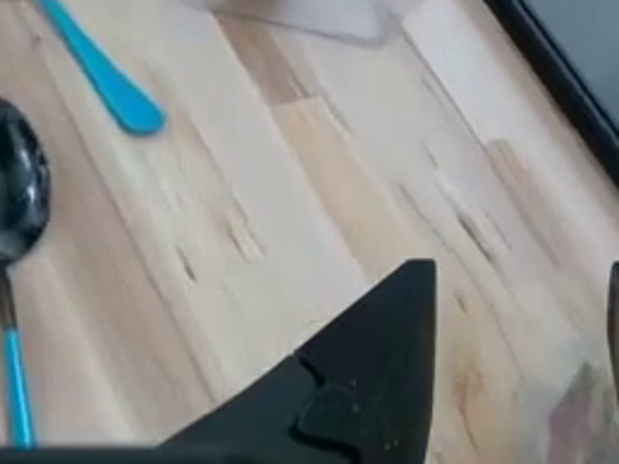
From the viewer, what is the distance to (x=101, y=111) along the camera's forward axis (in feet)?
1.262

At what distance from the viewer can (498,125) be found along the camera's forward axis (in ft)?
1.646

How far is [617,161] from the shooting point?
20.52 inches

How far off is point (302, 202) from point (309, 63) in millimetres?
99

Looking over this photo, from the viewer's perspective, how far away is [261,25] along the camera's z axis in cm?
45.9

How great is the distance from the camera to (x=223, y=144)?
1.322ft

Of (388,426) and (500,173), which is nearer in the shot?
(388,426)

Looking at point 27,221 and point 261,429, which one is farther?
point 27,221

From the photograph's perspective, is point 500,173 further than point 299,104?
Yes

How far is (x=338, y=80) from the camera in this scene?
0.461 meters

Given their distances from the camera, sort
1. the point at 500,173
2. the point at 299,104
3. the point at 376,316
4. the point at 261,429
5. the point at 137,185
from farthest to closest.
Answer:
1. the point at 500,173
2. the point at 299,104
3. the point at 137,185
4. the point at 376,316
5. the point at 261,429

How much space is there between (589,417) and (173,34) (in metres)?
0.284

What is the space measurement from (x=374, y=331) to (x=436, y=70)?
0.445m

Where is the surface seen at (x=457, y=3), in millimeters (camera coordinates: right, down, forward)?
(109, -168, 553)

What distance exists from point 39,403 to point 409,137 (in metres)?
0.246

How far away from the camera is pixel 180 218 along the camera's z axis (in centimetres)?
37.3

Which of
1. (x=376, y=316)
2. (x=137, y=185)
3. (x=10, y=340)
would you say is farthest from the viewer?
(x=137, y=185)

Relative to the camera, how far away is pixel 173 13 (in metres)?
0.435

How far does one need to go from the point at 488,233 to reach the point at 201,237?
0.561 feet

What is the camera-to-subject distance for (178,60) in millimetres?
419

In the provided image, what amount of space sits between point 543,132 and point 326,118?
171mm

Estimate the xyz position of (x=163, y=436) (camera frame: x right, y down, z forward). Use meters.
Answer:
(-0.054, 0.078, 0.322)

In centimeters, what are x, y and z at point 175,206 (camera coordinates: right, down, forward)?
(-5.9, -1.2, 37.4)
